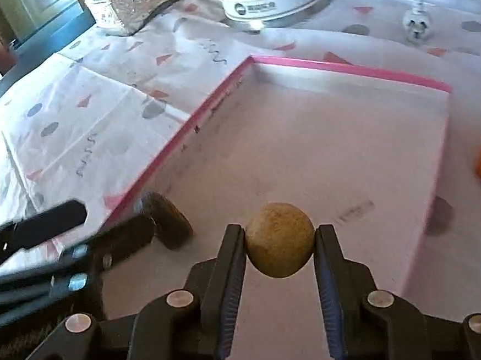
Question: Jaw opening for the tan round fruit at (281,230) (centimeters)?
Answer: 2.3 centimetres

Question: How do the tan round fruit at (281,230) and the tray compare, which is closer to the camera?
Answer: the tan round fruit

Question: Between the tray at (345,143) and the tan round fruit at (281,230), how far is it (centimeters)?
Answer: 15.3 centimetres

